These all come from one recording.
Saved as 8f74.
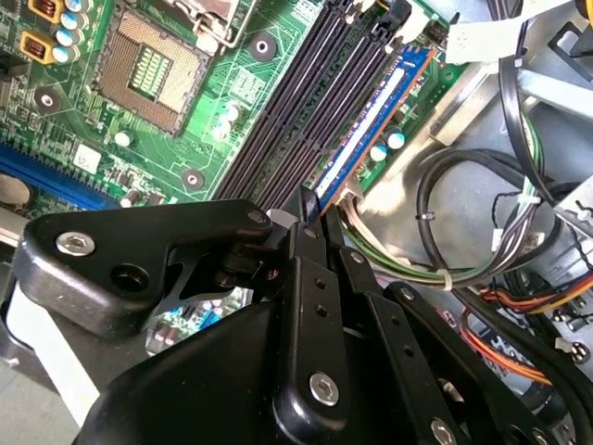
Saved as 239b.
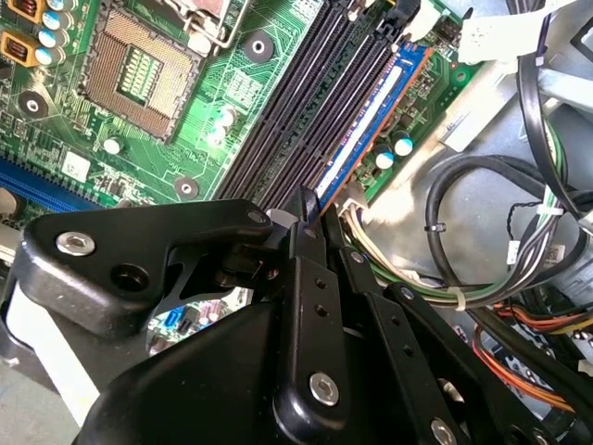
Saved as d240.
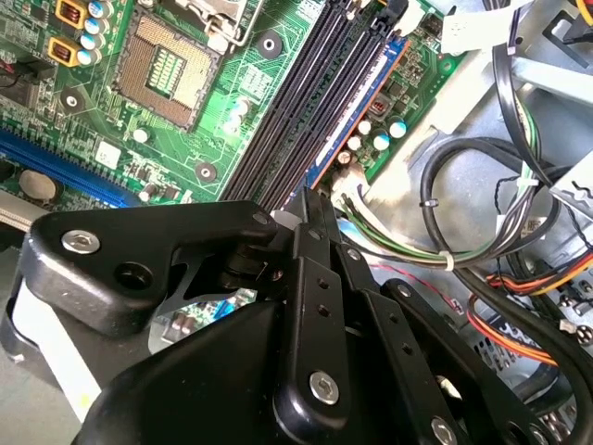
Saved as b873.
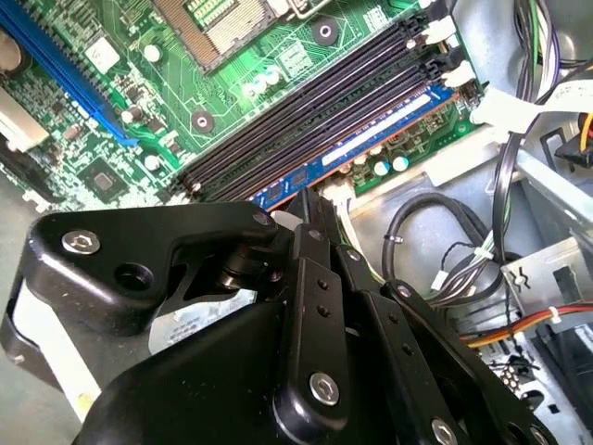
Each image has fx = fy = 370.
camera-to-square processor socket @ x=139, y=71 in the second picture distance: 15.4 cm
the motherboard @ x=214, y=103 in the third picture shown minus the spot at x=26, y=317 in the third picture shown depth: 11.5 cm
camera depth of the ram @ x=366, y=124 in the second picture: 14.1 cm
